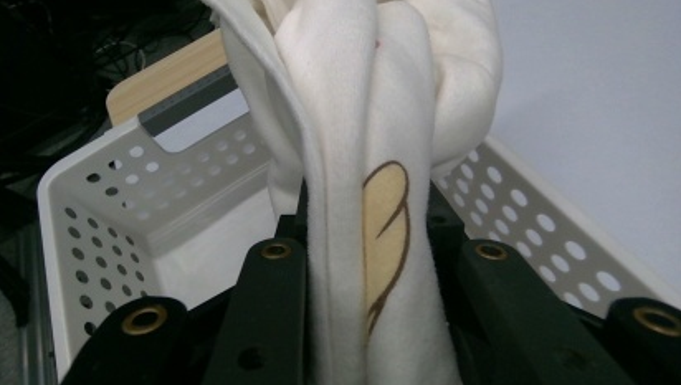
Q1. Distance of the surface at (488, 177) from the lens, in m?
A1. 0.172 m

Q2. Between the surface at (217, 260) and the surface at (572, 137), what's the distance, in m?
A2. 0.258 m

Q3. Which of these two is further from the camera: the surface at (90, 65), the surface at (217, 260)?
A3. the surface at (90, 65)

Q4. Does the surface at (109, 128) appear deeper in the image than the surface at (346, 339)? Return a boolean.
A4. true

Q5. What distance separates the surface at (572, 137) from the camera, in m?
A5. 0.245 m

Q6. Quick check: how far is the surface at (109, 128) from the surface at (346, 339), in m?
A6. 1.521 m

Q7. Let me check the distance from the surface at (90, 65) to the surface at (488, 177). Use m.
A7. 1.716 m

